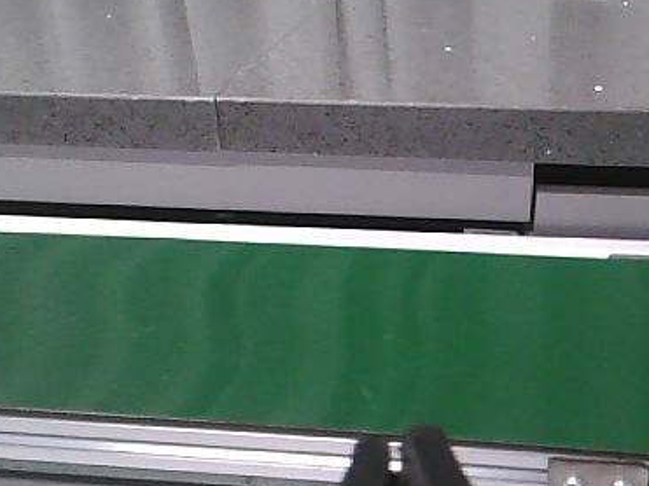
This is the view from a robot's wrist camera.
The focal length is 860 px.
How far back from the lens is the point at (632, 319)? 14 in
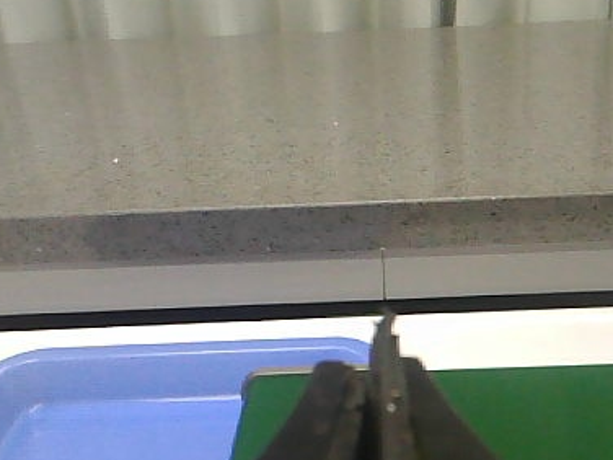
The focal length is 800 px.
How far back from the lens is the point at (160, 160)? 27 in
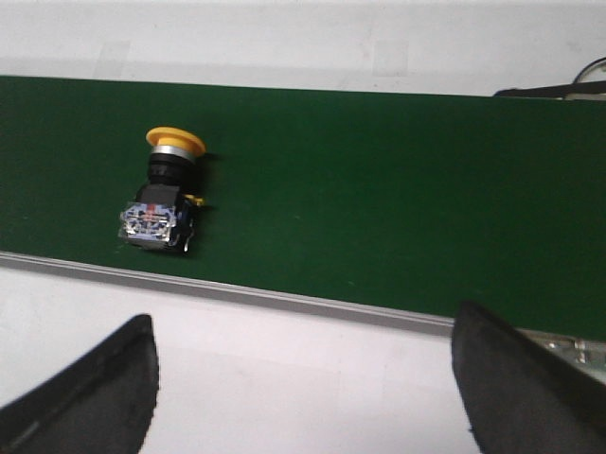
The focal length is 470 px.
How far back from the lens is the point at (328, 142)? 13 in
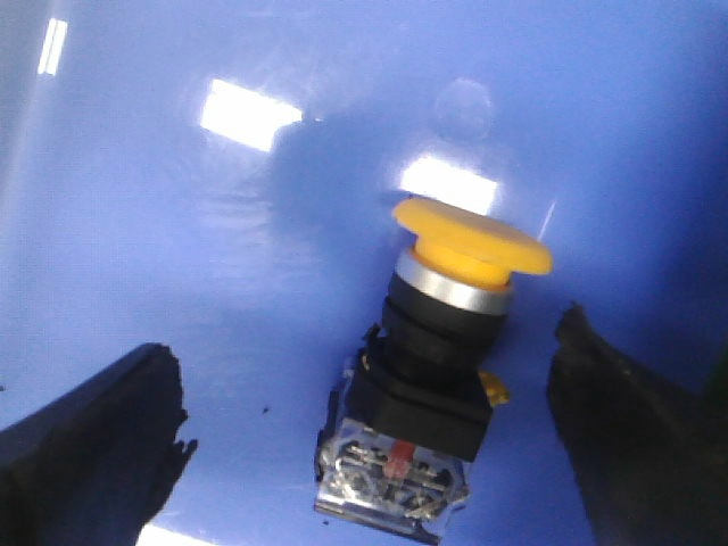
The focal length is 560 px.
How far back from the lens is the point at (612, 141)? 6 in
